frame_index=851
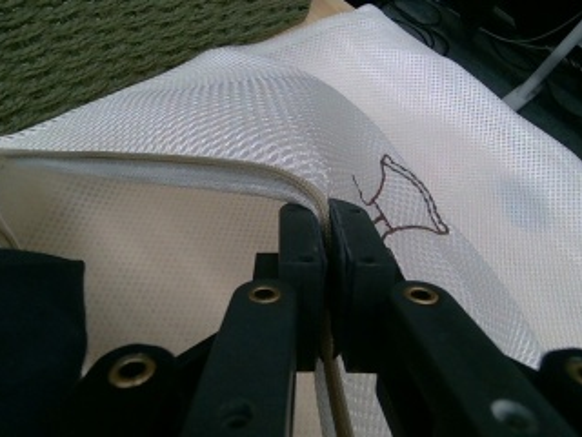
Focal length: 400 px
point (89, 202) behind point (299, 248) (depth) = 0.142 meters
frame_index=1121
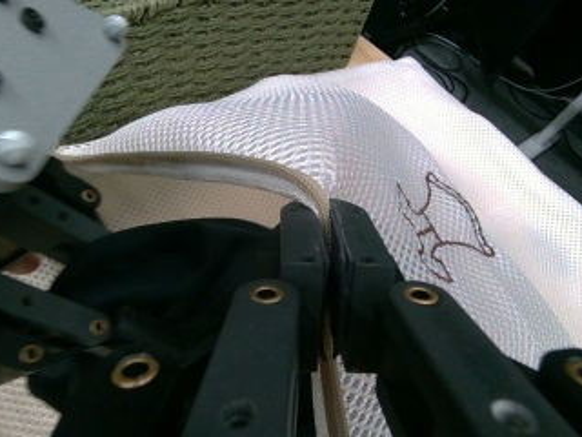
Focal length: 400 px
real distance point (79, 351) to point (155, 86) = 0.210 meters
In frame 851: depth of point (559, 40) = 1.435 meters
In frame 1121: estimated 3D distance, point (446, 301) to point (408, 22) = 1.852 meters
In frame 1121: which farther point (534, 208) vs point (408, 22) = point (408, 22)
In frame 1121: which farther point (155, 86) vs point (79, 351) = point (155, 86)
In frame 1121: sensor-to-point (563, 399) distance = 0.055 meters
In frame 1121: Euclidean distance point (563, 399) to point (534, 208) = 0.332 meters
